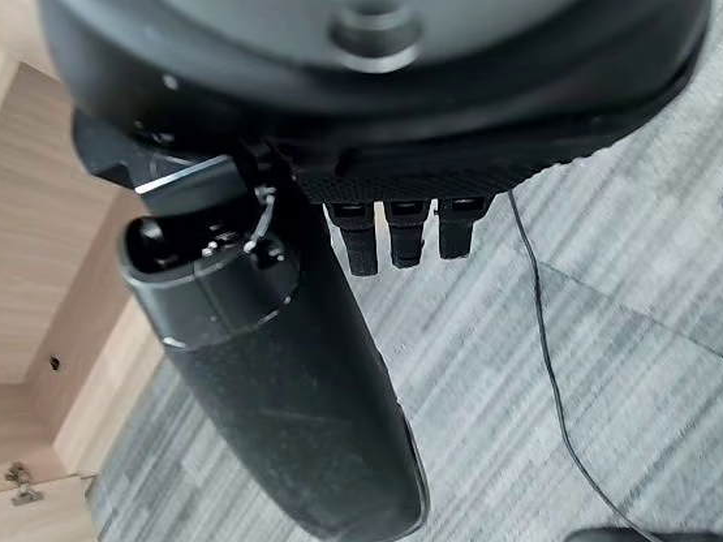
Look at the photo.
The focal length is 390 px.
Check: the spot at pixel 226,457 nearer than 200 cm to camera?
=> yes
What's farther from the viewpoint: the spot at pixel 282,315 or the spot at pixel 614,382?
=> spot at pixel 614,382
Relative to the camera, is the spot at pixel 523,173 nearer than the spot at pixel 702,209?
=> yes
Which of these is closer to the viewer: the spot at pixel 663,295 or the spot at pixel 42,388?
=> spot at pixel 663,295
How much distance lies between the spot at pixel 702,209 and the spot at pixel 42,388, point to point (cm)?
=> 135.0
Based on this photo, what's the distance between the spot at pixel 523,173 and the spot at pixel 226,457 (cm)?
=> 85.1
